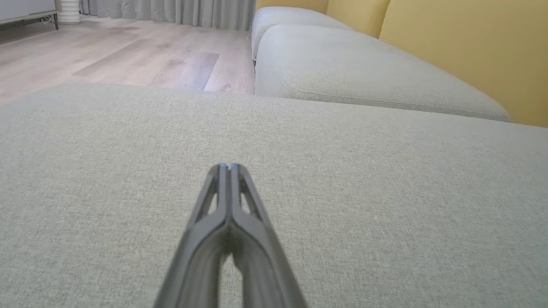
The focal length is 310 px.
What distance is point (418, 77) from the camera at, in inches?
Approximately 32.4in
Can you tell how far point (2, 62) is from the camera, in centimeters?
Approximately 152.1cm
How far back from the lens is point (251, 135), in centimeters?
Approximately 34.8cm
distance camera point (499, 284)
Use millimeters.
Approximately 231mm
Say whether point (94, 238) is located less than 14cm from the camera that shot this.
No
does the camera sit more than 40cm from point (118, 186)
No
